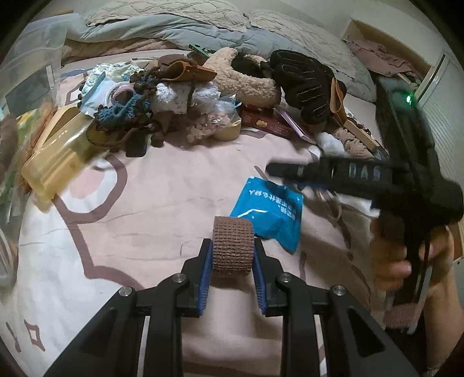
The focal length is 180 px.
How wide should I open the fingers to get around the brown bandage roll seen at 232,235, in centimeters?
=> 2.5 centimeters
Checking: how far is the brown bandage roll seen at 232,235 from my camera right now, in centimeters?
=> 10.9 centimeters
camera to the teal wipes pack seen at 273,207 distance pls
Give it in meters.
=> 0.155 meters
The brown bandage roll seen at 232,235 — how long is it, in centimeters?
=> 4.0 centimeters
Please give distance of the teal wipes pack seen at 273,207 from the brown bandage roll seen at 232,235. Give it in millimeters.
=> 60 millimeters
